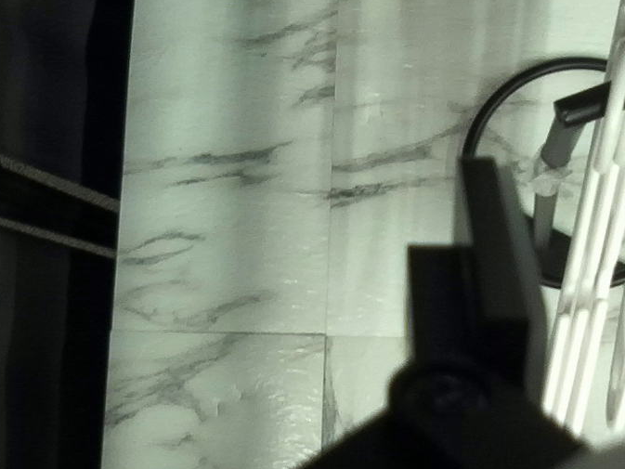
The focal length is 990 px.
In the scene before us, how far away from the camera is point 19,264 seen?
0.846 m

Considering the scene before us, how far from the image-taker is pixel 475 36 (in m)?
0.715

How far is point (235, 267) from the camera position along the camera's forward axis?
2.379 feet

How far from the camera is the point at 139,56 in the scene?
76.7 centimetres

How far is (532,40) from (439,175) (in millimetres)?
115

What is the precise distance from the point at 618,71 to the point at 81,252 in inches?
25.35

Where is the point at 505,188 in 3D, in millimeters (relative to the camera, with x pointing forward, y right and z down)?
(137, 26, -6)

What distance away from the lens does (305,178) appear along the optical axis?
28.53 inches

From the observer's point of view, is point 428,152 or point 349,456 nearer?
point 349,456

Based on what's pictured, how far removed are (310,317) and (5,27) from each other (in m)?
0.336

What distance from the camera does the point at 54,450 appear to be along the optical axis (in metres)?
0.886

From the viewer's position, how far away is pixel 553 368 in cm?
43.4

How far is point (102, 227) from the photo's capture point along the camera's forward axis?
911 millimetres

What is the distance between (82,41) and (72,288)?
0.723ft

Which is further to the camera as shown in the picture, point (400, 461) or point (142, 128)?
point (142, 128)

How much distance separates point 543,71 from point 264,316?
0.848 ft

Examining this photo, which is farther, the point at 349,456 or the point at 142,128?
the point at 142,128

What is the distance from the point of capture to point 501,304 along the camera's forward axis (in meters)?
0.115

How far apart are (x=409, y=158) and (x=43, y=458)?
0.409 m

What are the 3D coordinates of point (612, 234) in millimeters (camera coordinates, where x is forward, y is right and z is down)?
(405, 121, 0)

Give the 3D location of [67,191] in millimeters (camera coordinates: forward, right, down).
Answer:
(880, -207, -36)
